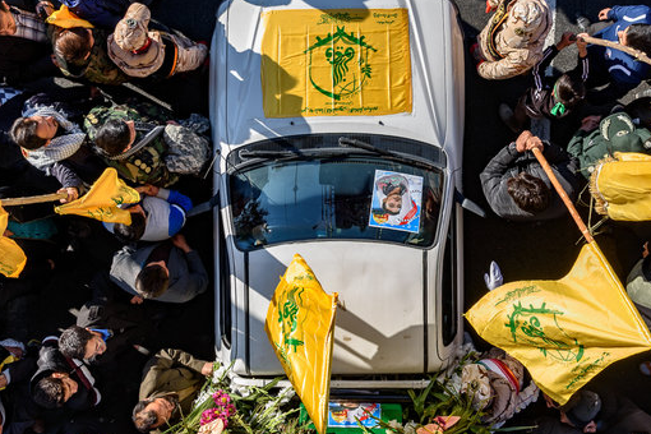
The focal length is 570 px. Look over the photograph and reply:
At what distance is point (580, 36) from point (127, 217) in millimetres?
3465

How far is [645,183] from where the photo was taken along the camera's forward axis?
11.8 feet

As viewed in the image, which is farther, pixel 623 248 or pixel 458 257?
pixel 623 248

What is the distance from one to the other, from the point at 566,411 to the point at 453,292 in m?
1.43

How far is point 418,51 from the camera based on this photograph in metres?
4.17

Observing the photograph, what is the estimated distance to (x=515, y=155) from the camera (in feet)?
13.9

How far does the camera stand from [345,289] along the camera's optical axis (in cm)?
393

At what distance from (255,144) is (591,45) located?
2776mm

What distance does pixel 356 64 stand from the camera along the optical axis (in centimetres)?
411

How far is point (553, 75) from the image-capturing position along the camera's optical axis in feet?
16.9

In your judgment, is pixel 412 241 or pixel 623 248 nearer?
pixel 412 241

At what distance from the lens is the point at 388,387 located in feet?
13.1

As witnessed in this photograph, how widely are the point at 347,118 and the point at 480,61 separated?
1.41 m

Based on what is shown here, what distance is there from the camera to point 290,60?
13.6 ft

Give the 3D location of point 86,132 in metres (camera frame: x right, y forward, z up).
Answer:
(-1.76, 4.22, 0.63)

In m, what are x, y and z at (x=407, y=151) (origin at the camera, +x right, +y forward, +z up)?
(0.59, 4.04, 0.47)

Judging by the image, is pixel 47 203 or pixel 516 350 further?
pixel 47 203

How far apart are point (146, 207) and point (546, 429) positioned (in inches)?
140

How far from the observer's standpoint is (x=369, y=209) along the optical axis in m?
3.97

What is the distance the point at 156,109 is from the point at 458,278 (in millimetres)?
2681

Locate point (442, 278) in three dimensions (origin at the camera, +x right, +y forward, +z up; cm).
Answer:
(84, 405, -45)
